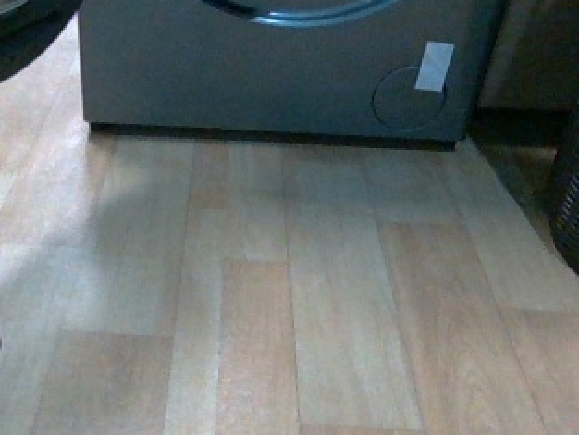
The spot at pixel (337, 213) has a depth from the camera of 105.5cm.
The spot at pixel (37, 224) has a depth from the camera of 95.7cm.
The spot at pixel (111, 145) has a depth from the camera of 112.4cm.
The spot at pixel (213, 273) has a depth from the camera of 92.7cm.
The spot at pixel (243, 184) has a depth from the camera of 108.5cm.
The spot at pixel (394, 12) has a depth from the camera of 105.2cm.
